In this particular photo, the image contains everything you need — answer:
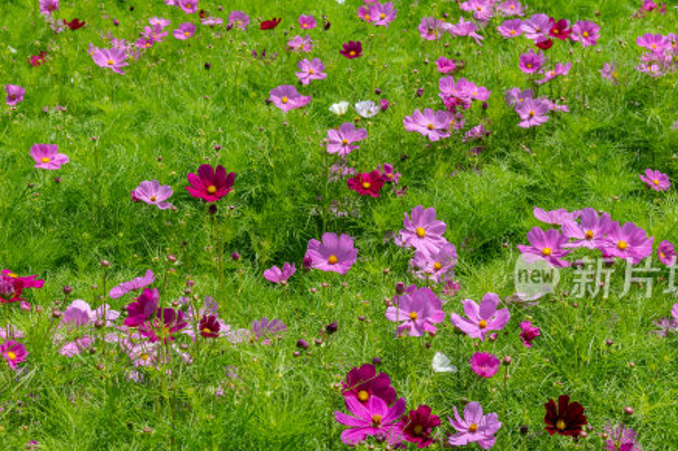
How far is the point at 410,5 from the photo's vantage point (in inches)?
216

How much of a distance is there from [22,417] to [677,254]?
2.40m

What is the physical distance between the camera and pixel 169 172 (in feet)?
11.4

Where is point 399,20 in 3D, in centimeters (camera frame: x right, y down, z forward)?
(36, -125, 523)

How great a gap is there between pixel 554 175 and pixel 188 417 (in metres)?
2.17

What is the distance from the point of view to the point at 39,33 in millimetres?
4849

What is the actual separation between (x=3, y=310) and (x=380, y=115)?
2156 millimetres

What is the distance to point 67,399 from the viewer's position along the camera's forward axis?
2.09 m

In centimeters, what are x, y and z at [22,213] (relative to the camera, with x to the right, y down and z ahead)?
(-129, -5, 325)

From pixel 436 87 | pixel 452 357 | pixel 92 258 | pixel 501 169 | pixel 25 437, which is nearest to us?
pixel 25 437

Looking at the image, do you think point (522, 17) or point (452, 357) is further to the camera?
point (522, 17)

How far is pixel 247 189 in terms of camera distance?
3500 millimetres

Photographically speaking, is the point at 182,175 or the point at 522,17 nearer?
the point at 182,175

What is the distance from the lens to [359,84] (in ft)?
14.1

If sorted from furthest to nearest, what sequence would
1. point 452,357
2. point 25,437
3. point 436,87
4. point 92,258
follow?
point 436,87
point 92,258
point 452,357
point 25,437

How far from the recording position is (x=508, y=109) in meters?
4.08

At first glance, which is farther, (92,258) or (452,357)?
(92,258)

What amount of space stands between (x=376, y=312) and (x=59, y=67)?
2626mm

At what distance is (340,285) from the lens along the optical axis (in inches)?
118

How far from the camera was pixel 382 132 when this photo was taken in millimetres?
3848

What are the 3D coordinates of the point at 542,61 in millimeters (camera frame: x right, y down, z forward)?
(959, -782, 4158)

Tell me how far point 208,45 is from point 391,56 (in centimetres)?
107

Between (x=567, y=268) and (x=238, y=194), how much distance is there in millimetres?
1360
